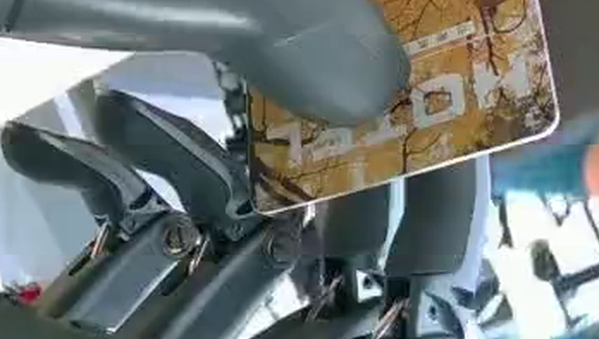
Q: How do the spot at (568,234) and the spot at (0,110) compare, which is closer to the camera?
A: The spot at (0,110)
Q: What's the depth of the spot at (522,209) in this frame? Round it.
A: 4.4 meters
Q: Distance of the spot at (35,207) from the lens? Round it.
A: 1.6 meters
